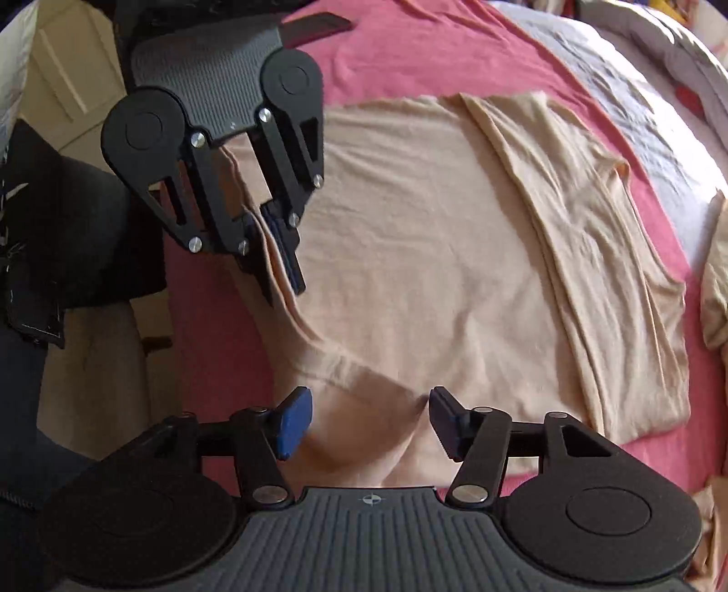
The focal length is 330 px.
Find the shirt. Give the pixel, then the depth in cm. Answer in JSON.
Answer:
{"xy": [432, 237], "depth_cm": 26.8}

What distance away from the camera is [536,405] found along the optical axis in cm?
22.9

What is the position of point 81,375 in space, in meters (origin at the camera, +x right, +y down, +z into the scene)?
(-0.344, 0.073, 0.289)

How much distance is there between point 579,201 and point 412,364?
254 millimetres

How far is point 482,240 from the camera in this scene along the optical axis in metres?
0.272

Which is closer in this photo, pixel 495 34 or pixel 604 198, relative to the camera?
pixel 604 198

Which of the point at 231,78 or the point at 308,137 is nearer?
the point at 231,78

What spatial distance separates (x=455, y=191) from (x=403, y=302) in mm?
119

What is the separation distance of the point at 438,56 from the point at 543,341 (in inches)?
15.70

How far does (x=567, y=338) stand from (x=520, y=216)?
0.386ft

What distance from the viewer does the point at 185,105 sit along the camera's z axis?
0.372 feet

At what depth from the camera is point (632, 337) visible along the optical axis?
255mm

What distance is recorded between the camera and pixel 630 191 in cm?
31.9

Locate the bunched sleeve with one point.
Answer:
(364, 405)

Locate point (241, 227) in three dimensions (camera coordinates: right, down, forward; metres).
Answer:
(-0.067, -0.044, 0.164)

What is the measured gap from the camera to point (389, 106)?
309 millimetres

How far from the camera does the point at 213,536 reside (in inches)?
1.65

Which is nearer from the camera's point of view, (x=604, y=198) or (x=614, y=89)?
(x=604, y=198)

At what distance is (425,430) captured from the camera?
21.9 centimetres
